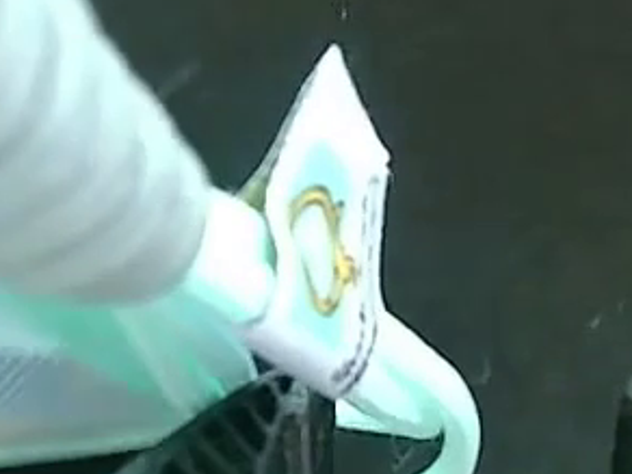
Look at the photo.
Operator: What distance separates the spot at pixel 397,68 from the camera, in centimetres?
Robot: 23.4 centimetres.
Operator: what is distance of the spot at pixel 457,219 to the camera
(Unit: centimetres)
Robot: 20.9 centimetres.
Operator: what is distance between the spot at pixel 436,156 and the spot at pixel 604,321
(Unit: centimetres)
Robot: 5.3 centimetres.
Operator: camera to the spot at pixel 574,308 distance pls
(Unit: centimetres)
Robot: 19.5 centimetres.
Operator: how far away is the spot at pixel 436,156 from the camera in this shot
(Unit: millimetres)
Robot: 218 millimetres.
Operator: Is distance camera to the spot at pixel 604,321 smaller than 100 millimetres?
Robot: No.
